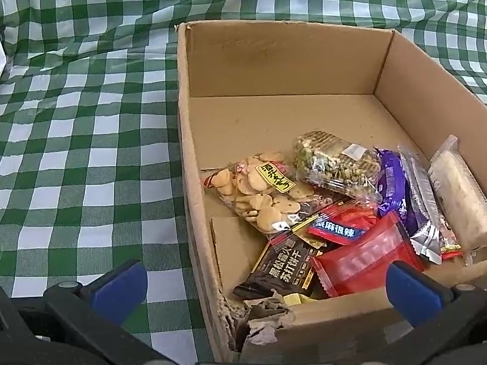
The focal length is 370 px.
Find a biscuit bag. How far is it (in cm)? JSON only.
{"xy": [261, 189], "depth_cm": 31.6}
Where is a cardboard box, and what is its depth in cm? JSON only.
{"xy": [256, 84], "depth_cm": 46.0}
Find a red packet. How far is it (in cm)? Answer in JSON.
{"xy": [357, 267], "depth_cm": 26.6}
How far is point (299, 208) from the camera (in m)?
0.299
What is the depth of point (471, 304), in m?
0.076
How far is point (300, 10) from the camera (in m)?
0.622
